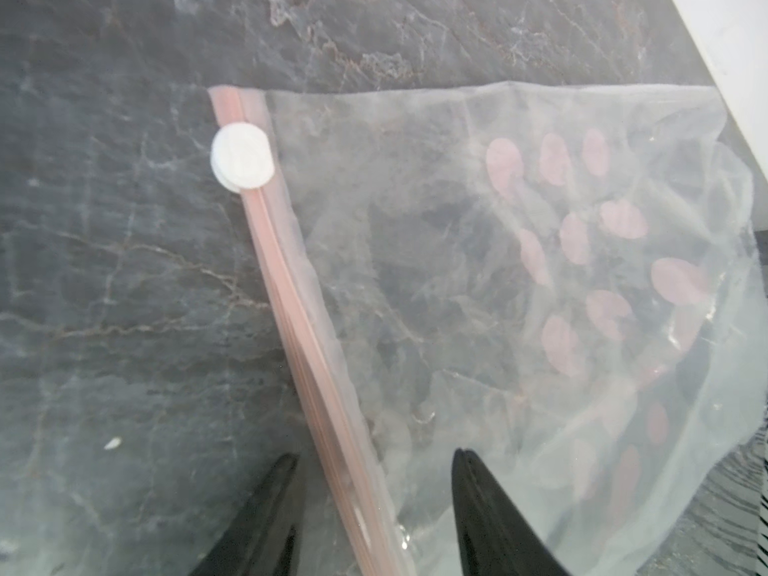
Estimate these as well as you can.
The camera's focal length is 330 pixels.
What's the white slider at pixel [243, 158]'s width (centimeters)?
1.6cm
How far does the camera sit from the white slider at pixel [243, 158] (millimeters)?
93mm
